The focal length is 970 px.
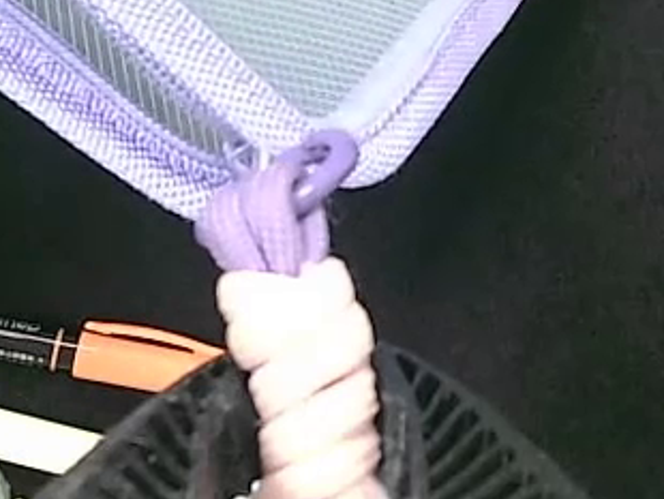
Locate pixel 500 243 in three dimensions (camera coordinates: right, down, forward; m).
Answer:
(0.049, -0.002, 0.281)

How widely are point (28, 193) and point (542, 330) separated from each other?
0.148 m

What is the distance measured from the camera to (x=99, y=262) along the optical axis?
26.3cm

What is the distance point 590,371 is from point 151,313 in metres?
0.127

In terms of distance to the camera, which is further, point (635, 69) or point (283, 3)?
point (635, 69)

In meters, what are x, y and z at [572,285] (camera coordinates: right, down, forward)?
(0.071, 0.011, 0.283)

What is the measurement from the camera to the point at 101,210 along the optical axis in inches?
10.41

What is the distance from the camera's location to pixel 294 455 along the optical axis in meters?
0.118

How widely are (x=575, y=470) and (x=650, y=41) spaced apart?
13.1 centimetres

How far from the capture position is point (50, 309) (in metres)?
0.260

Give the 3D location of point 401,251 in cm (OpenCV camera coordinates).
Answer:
(2.0, 0.1, 27.6)

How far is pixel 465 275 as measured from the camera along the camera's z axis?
0.914 ft

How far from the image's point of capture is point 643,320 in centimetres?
28.6

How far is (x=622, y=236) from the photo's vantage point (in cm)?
28.7

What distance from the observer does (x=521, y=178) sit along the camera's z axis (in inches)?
11.16

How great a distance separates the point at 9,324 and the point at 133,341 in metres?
0.031

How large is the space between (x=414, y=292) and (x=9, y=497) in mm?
119

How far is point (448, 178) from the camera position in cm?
28.0

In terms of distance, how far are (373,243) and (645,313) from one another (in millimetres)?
85
